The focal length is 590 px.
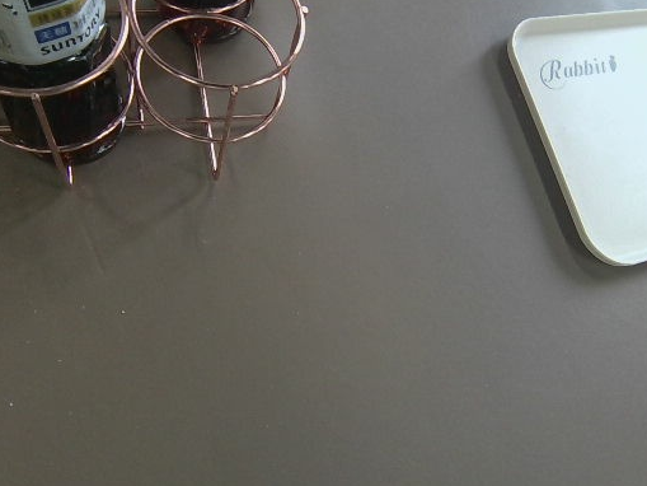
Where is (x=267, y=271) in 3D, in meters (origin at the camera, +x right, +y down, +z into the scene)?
(-0.036, 0.018, 0.384)

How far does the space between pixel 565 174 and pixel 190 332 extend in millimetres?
304

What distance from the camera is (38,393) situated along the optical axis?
0.331 metres

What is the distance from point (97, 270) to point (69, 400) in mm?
75

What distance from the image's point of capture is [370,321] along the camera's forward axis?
1.286 feet

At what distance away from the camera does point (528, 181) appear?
0.459 meters

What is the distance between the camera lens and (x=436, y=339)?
401 millimetres

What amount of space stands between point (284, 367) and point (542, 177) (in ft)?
0.833

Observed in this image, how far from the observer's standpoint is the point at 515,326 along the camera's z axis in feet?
1.373

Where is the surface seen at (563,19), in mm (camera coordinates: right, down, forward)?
(211, -196, 509)

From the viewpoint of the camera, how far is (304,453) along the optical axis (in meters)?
0.357

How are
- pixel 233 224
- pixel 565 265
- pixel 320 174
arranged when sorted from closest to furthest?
pixel 233 224 → pixel 320 174 → pixel 565 265

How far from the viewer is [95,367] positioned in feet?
1.123

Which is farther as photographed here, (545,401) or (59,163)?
(545,401)

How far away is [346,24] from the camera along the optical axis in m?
0.458

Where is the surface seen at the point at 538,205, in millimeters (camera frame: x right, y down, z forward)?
(167, -29, 454)

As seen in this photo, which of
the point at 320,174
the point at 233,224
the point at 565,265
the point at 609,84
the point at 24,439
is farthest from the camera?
the point at 609,84

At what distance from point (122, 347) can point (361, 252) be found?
0.163m

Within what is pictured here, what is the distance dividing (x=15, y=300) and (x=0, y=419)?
0.064 meters

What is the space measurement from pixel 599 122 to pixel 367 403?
31.3 centimetres

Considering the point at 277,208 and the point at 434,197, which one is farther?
the point at 434,197

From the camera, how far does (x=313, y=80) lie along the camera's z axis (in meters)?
0.435

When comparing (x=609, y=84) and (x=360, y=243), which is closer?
(x=360, y=243)
